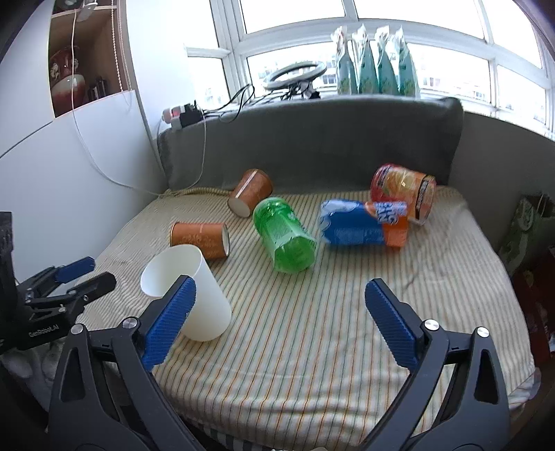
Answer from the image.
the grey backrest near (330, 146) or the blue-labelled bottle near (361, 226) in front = The blue-labelled bottle
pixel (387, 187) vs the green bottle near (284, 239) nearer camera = The green bottle near (284, 239)
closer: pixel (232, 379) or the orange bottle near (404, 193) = Pixel (232, 379)
